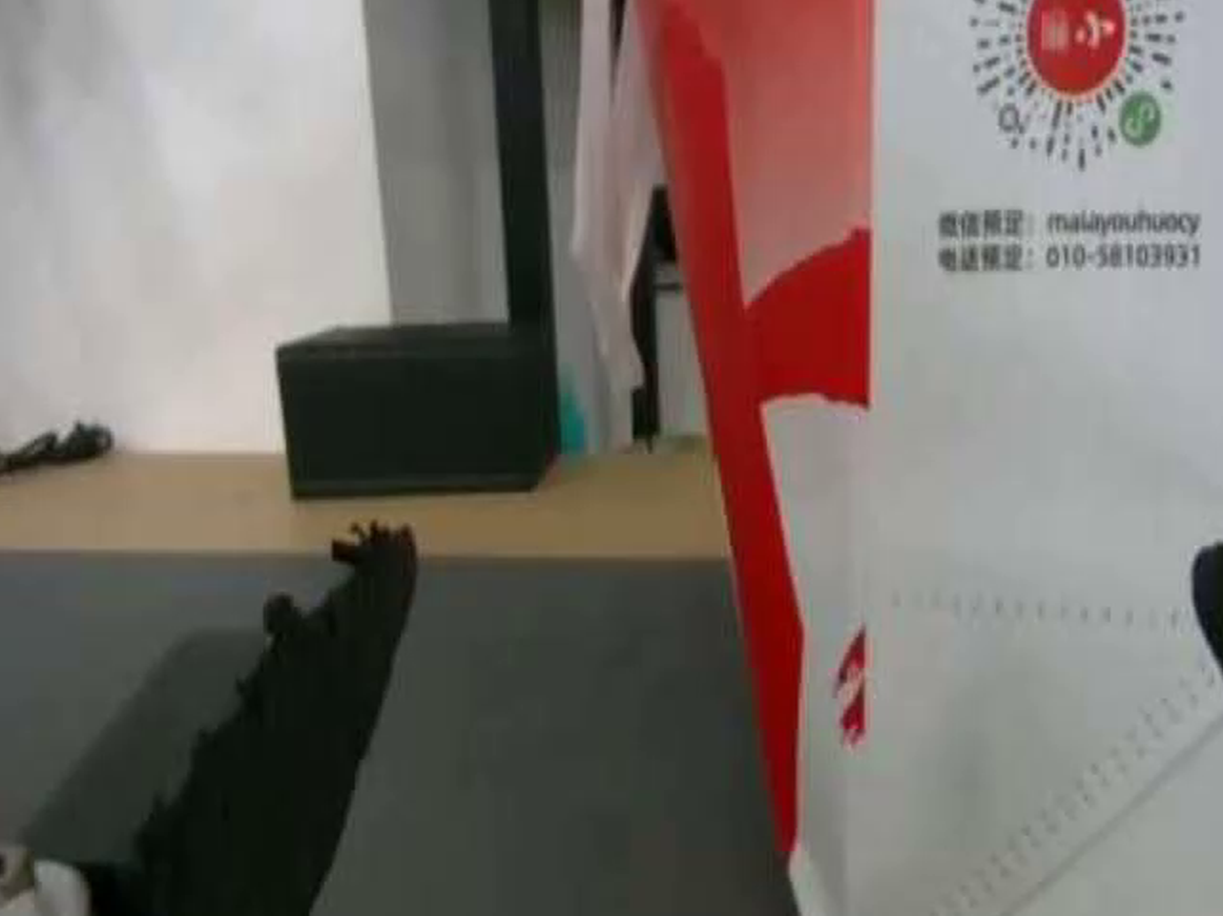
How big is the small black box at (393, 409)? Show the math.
True size ≈ 21.3 cm
Opposite edges: (282, 414), (555, 404)
Apparent size = √((555 - 282)² + (414 - 404)²) = 273 px
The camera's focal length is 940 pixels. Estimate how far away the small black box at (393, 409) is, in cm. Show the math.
Depth = focal length × true size / apparent size = 940 × 21.3 / 273 = 73.3 cm
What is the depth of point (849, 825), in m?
0.241
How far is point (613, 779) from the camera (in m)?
0.378
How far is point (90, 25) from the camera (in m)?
0.873
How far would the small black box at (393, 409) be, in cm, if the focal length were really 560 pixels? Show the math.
Depth = focal length × true size / apparent size = 560 × 21.3 / 273 = 43.7 cm
